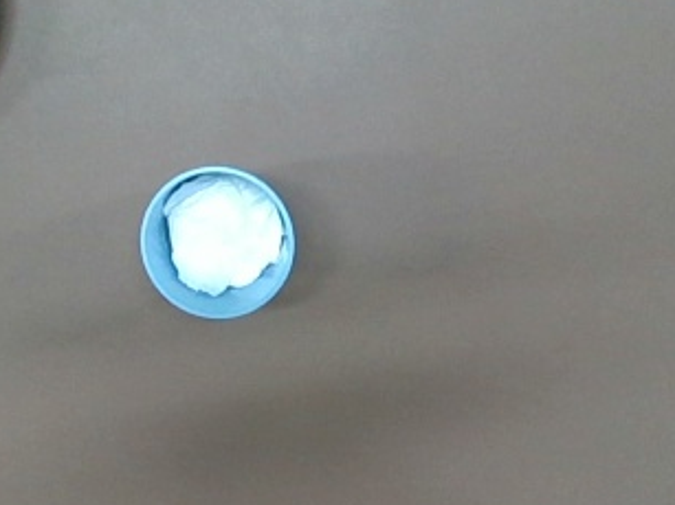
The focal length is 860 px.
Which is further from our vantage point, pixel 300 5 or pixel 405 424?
pixel 405 424

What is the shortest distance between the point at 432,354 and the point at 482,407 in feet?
0.17

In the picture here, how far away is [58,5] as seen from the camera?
1.654 ft

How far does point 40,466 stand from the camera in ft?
1.80

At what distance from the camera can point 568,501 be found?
575 millimetres

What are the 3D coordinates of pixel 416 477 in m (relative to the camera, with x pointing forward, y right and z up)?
(0.565, 0.053, -0.152)

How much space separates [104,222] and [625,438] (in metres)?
0.37

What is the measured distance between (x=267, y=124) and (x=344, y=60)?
0.194ft

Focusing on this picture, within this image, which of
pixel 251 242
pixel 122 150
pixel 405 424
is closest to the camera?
pixel 251 242

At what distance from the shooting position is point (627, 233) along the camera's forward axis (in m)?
0.55

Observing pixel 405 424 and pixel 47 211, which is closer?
pixel 47 211

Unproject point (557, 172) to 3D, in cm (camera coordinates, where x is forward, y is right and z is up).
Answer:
(53.7, 13.5, 4.8)

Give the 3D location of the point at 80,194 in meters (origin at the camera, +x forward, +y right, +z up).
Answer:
(0.522, -0.158, 0.035)

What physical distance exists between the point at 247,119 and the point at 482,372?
22.0 cm

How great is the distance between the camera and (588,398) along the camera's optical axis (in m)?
0.56

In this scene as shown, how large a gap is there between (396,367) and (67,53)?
11.01 inches

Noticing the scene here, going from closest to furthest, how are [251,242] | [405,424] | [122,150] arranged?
[251,242] → [122,150] → [405,424]

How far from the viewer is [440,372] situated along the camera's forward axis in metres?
0.55

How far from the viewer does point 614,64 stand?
528 millimetres

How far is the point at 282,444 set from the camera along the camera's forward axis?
55.6 cm

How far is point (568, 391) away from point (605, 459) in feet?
0.19

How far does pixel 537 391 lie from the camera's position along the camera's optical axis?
0.56 m
